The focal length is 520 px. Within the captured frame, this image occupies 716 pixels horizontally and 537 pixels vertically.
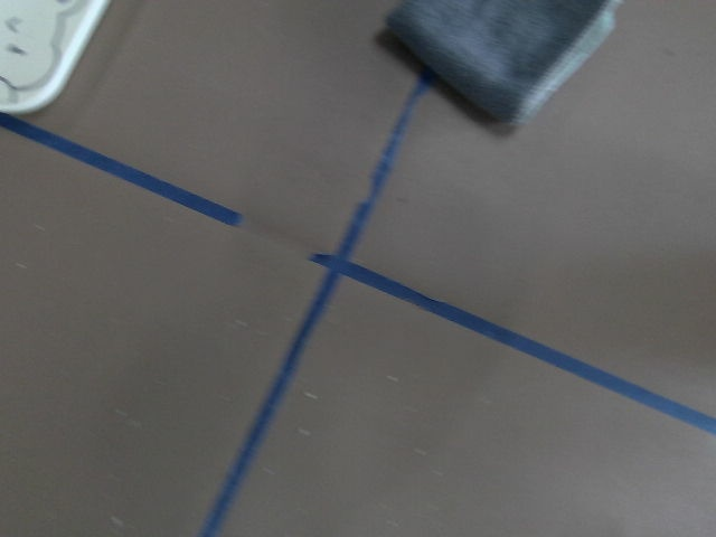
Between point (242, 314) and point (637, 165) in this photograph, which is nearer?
point (242, 314)

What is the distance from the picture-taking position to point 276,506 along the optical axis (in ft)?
1.08

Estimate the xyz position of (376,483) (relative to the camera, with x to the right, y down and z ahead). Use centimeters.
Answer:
(1.1, 14.0, 33.3)

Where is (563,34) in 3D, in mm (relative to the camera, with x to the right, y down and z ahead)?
(137, -157, 347)

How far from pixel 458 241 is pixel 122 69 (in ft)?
0.84

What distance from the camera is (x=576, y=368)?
0.34m

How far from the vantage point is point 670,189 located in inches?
14.22

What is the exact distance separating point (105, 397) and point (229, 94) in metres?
0.22

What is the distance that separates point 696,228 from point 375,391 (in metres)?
0.25

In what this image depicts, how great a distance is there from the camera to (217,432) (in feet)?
1.09

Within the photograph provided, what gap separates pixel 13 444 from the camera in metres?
0.33

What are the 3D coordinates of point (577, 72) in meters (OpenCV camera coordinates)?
(0.155, -0.139, 0.368)

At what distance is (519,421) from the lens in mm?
340

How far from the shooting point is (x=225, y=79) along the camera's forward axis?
1.166ft

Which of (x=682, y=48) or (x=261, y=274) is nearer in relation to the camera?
(x=261, y=274)

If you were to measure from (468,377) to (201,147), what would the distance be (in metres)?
0.24

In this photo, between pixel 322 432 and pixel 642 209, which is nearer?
pixel 322 432

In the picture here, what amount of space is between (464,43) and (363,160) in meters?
0.10

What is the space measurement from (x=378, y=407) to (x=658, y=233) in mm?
227

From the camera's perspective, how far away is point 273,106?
35.5cm

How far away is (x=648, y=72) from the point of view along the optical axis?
370mm
